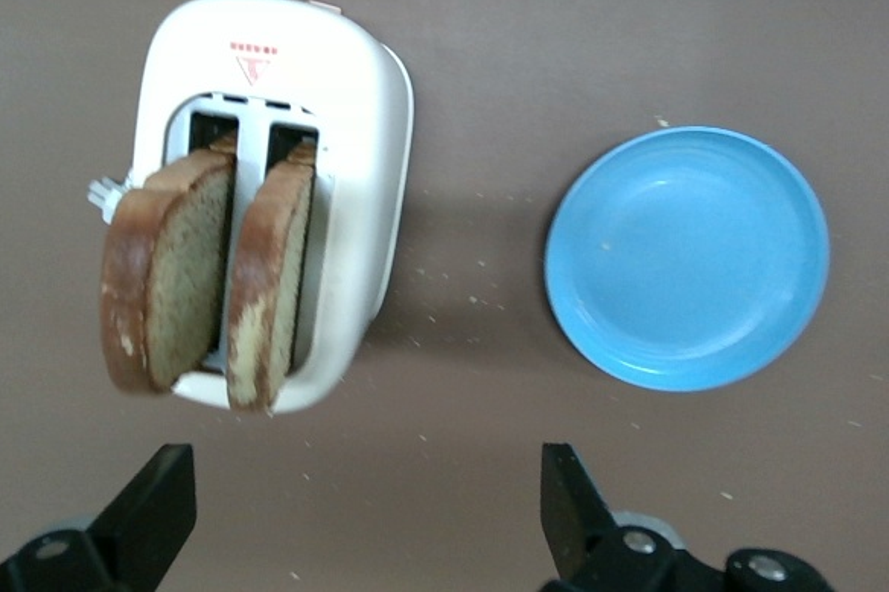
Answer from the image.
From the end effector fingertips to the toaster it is 0.193 m.
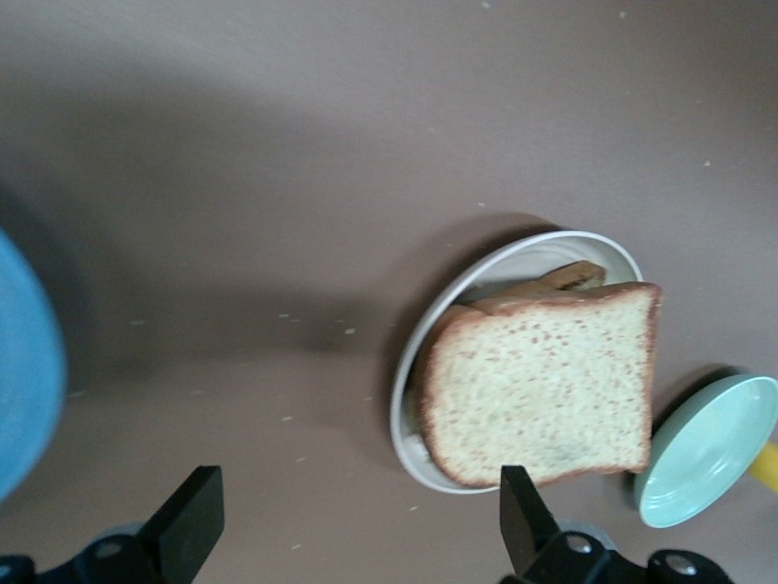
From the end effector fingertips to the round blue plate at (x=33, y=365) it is 0.135 m.
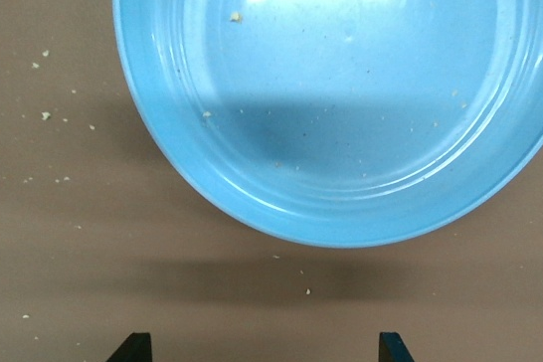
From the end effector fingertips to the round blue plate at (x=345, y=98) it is 0.118 m.
